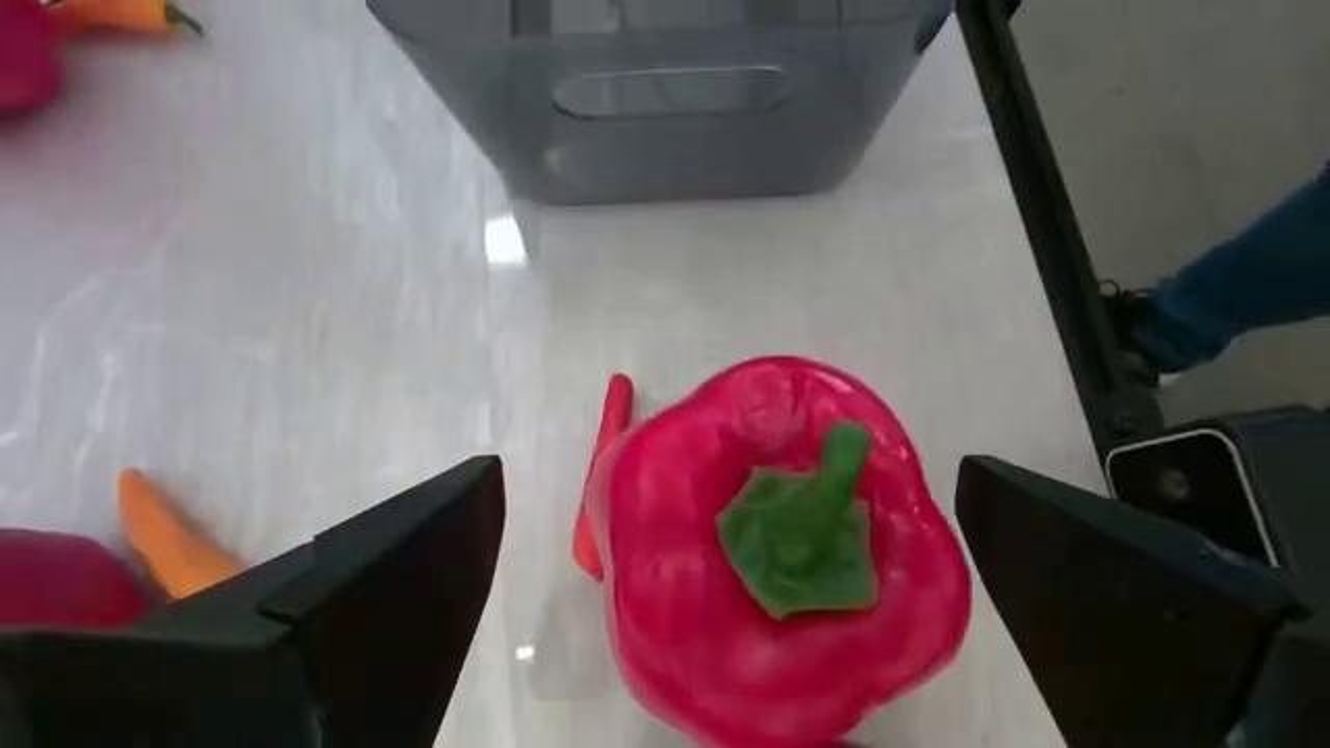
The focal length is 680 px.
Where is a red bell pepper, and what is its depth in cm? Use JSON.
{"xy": [786, 545], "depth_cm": 11.0}
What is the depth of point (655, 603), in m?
0.111
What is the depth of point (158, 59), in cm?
24.2
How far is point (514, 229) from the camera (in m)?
0.218
